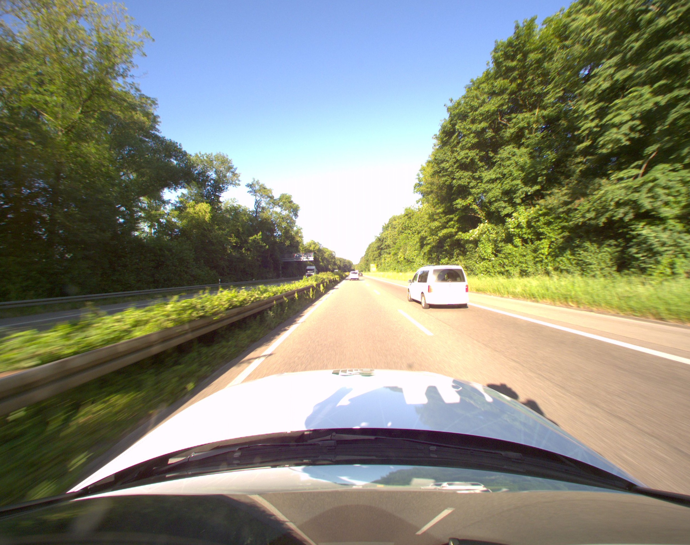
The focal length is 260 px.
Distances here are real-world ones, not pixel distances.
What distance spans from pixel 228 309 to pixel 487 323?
22.5ft

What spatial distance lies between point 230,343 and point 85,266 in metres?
20.2

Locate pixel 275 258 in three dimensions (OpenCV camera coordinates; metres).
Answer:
(-18.70, -2.99, 64.60)

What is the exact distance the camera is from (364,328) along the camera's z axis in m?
7.05

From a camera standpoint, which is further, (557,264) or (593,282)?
(557,264)

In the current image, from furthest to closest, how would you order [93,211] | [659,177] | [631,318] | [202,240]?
[202,240] → [93,211] → [659,177] → [631,318]

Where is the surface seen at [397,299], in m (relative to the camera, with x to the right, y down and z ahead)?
(2.56, 1.53, 13.92)

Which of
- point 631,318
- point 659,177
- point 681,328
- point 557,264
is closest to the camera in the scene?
point 681,328

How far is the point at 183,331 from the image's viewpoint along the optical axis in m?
4.04

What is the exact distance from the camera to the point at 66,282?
16.5m

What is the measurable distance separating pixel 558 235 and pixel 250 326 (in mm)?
17676

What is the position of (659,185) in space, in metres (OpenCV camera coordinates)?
(11.61, -3.14, 9.68)

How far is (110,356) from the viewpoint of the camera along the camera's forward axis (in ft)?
9.65

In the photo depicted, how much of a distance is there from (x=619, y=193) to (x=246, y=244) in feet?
165

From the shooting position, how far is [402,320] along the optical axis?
8.13 meters

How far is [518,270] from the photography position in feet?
60.2

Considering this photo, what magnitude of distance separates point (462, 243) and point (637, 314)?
22070mm

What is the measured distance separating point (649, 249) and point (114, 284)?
105 ft

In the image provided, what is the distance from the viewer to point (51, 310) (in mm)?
14094

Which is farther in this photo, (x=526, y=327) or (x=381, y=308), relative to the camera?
(x=381, y=308)

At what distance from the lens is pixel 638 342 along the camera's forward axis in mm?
5269

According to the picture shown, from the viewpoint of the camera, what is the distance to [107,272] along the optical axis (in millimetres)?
19408

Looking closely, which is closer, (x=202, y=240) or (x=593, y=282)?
(x=593, y=282)
